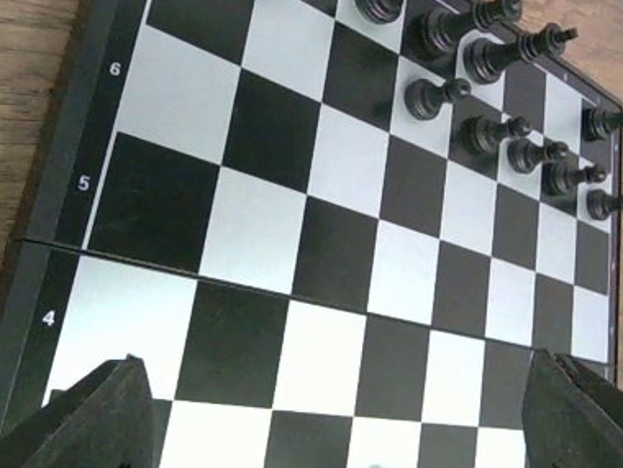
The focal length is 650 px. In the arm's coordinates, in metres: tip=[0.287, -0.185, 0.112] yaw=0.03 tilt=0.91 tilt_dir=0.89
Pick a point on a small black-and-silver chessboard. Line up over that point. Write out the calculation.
Small black-and-silver chessboard: pixel (281, 237)
Where the gripper would land: (116, 354)
Offset right in the image ≈ 0.050 m
Offset up in the image ≈ 0.032 m
Image right, in the arm's axes = (cos(yaw), sin(yaw)) = (cos(0.03), sin(0.03)) = (1.000, 0.030)
Image up, in the arm's axes = (-sin(yaw), cos(yaw)) = (-0.030, 1.000)
Move = offset right × image right + offset up × image up = 0.050 × (1.000, 0.030) + 0.032 × (-0.030, 1.000) = (0.049, 0.034) m
New position = tip + move = (0.287, -0.185) + (0.049, 0.034) = (0.336, -0.151) m
Length of the move = √(0.049² + 0.034²) = 0.060 m
Lined up before the move (within 0.02 m)? 0.060 ≥ 0.02, so no
